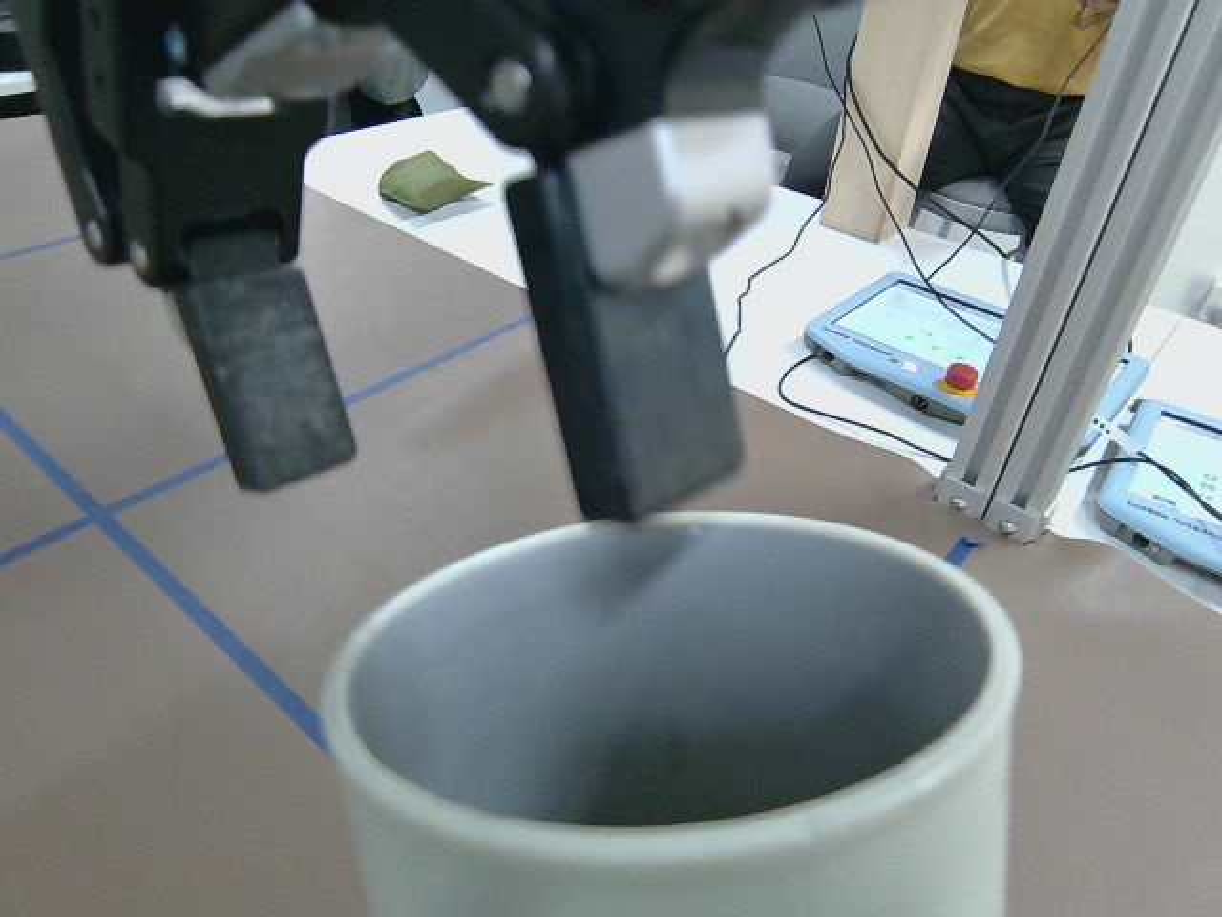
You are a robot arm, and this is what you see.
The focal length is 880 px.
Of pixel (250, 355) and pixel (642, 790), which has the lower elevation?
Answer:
Pixel (642, 790).
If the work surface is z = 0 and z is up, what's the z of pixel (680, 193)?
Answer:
320 mm.
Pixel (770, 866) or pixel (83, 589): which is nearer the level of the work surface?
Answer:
Pixel (83, 589).
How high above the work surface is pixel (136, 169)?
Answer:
297 mm.
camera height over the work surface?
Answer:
361 mm.
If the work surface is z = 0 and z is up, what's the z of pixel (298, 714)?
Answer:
0 mm.
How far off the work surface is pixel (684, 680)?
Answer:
239 mm.
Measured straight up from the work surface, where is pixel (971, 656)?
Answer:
271 mm.
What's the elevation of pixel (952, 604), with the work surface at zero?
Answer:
272 mm.
